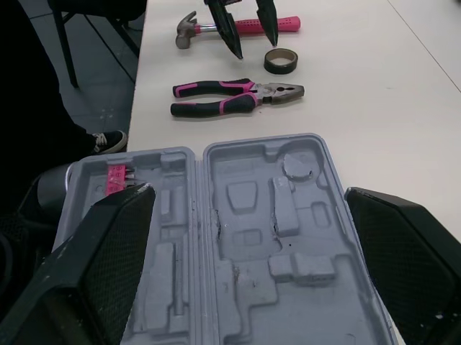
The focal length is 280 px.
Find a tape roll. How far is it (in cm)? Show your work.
Position in the image: (279, 53)
Edges: (264, 61), (297, 61)
Size in pixels = 297 - 264 = 33 px
Actual size: about 4.1 cm
Depth = focal length * actual size / size in pixels = 280 * 4.1 / 33 = 34.8 cm
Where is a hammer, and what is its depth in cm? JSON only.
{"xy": [188, 29], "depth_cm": 40.3}
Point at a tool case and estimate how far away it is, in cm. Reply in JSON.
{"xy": [253, 261], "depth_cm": 22.7}
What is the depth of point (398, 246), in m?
0.071
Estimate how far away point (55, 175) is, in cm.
33.5
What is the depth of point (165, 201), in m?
0.255
